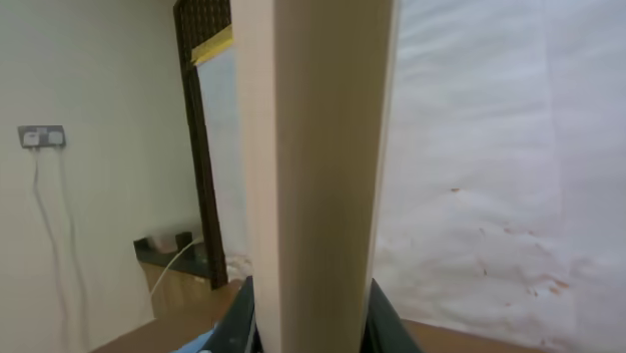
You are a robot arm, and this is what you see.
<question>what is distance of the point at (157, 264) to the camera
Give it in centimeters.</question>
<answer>approximately 145.3 cm</answer>
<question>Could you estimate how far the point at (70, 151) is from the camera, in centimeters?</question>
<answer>approximately 139.9 cm</answer>
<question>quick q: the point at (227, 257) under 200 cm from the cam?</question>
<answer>yes</answer>
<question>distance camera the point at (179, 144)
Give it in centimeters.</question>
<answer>approximately 176.1 cm</answer>
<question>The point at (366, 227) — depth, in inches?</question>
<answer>approximately 2.4 in</answer>
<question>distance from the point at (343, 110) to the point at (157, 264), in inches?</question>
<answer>approximately 63.7 in</answer>
